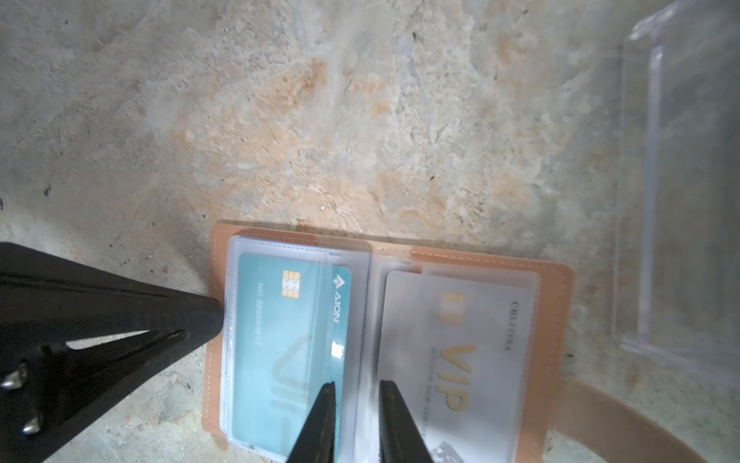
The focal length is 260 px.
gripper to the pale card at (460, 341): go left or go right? right
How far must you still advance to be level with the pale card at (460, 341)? 2 cm
